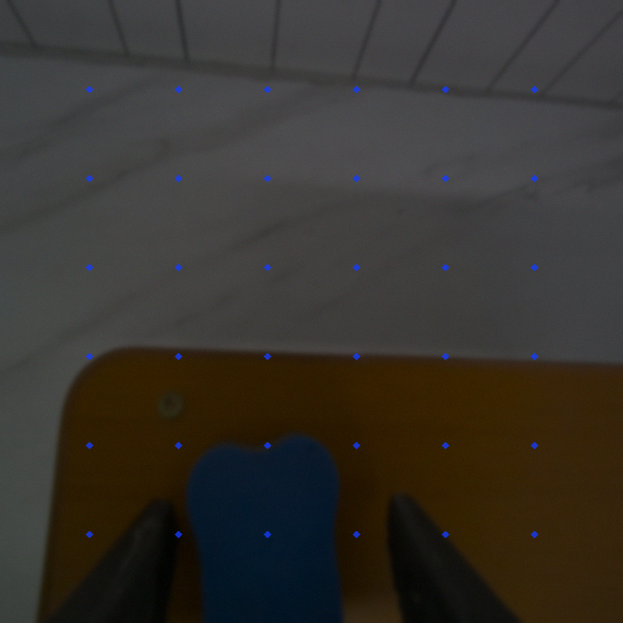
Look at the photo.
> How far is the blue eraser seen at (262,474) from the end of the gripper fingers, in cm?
1.8
